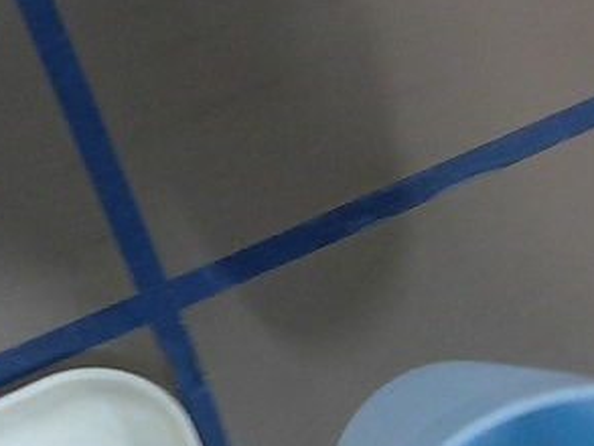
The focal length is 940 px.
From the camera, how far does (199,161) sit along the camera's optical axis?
28.8cm

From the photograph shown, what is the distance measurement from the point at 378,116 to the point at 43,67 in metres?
0.105

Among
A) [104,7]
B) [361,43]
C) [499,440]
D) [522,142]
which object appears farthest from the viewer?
[522,142]

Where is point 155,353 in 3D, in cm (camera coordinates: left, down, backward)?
(4.4, 4.1, -28.9)

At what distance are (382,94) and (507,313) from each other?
0.088 m

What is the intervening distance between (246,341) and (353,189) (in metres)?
0.060

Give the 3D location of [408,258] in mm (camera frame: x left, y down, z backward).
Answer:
(-37, 12, -312)

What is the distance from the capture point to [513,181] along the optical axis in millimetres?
321

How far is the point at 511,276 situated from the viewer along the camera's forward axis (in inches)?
12.75

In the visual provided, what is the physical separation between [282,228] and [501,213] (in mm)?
77

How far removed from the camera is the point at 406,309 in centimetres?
31.3

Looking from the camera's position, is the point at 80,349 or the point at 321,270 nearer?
the point at 80,349

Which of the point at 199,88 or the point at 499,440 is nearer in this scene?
the point at 499,440

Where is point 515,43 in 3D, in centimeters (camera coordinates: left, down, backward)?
(-7.2, -5.9, -31.6)

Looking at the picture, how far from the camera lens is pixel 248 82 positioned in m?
0.290

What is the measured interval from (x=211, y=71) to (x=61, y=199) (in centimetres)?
5.9

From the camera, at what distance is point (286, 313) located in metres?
0.301

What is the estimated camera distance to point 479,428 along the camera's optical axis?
0.492 ft

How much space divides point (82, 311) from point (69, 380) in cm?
2.1

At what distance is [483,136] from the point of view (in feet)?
1.035

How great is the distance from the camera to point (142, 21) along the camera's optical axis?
0.279m

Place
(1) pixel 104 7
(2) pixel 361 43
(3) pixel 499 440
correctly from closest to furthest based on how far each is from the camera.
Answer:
(3) pixel 499 440, (1) pixel 104 7, (2) pixel 361 43

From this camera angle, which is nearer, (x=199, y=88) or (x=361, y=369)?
(x=199, y=88)
